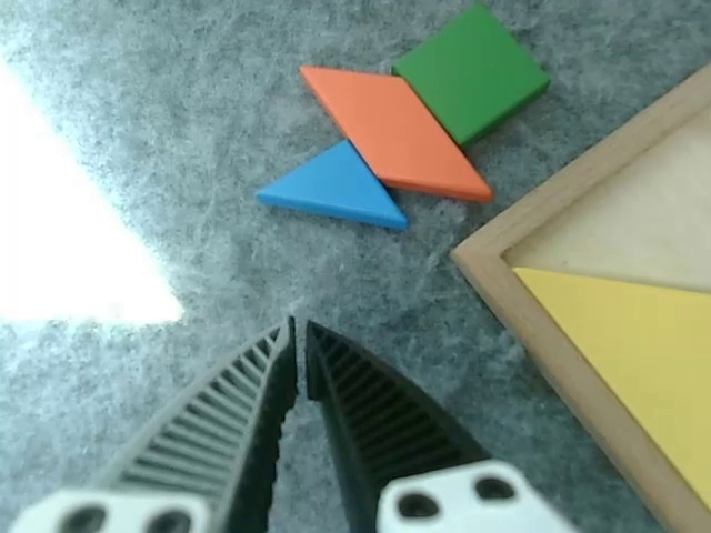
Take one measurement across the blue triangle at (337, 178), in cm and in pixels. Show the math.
Actual size ≈ 2.2 cm
Endpoints: (331, 217), (345, 140)
Size in the image = √((345 - 331)² + (217 - 140)²) = 78 px
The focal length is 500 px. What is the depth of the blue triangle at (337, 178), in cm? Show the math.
Depth = focal length · actual size / size in the image = 500 · 2.2 / 78 = 14.1 cm
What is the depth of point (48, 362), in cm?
13.8
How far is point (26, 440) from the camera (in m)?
0.14
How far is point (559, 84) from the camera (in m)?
0.15
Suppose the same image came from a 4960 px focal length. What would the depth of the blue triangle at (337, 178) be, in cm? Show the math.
Depth = focal length · actual size / size in the image = 4960 · 2.2 / 78 = 139.9 cm
